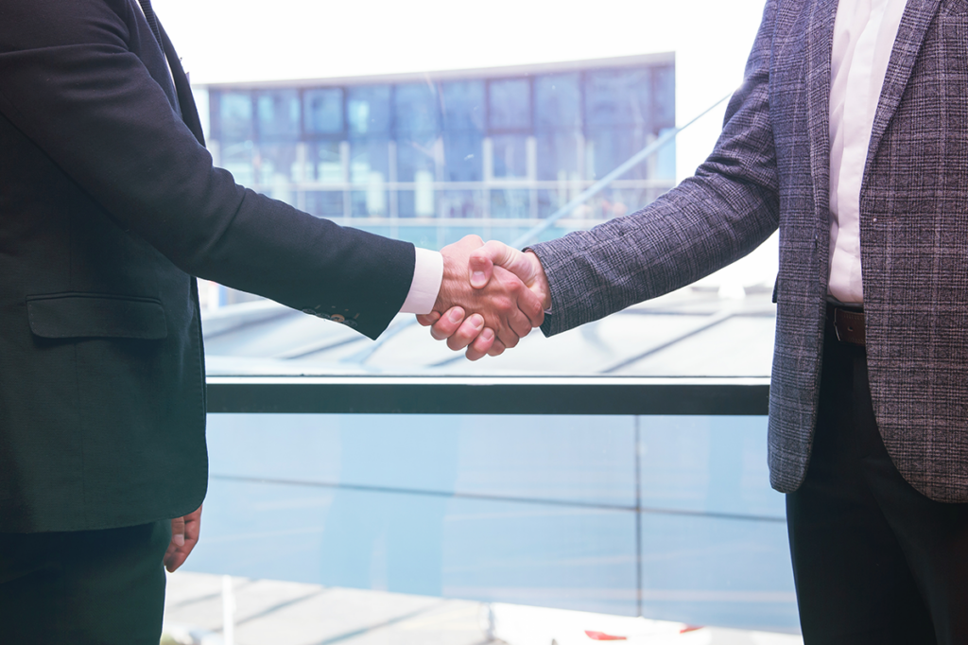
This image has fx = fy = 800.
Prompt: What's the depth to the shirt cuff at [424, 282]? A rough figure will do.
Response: I'd estimate 0.91 meters.

